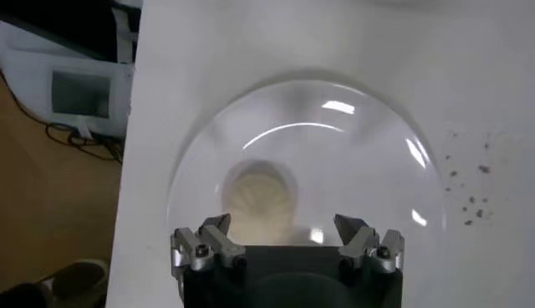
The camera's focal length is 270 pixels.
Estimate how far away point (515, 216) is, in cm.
34.9
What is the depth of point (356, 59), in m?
0.338
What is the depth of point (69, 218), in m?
1.005
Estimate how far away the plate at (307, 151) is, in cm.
31.1
